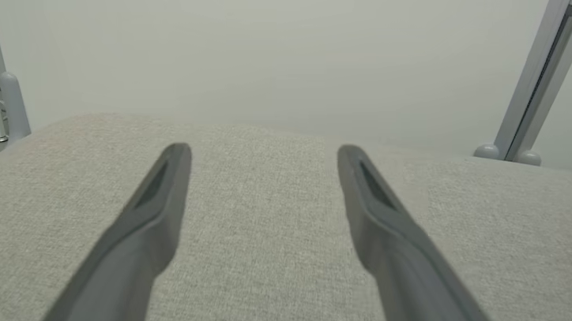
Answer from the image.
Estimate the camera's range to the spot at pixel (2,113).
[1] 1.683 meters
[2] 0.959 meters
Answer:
2
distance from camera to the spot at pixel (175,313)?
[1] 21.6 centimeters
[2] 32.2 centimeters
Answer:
1
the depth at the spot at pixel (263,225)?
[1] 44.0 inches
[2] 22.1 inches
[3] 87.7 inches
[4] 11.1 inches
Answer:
4
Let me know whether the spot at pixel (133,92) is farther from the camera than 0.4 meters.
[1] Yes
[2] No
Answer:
1
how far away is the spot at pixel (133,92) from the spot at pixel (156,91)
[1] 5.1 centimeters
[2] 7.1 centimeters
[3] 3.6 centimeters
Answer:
1
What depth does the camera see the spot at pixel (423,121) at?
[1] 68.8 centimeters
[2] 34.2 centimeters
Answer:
1
